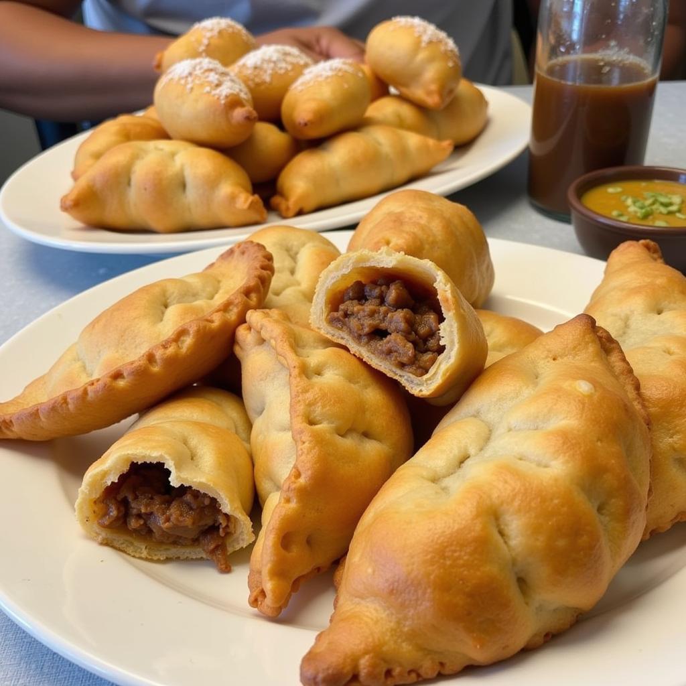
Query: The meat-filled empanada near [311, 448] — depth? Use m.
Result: Maybe 0.427 m.
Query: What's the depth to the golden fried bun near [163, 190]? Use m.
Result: 0.619 m from the camera.
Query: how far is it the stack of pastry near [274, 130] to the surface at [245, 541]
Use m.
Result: Just about 0.298 m.
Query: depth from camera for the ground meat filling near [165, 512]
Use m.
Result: Around 0.445 m.
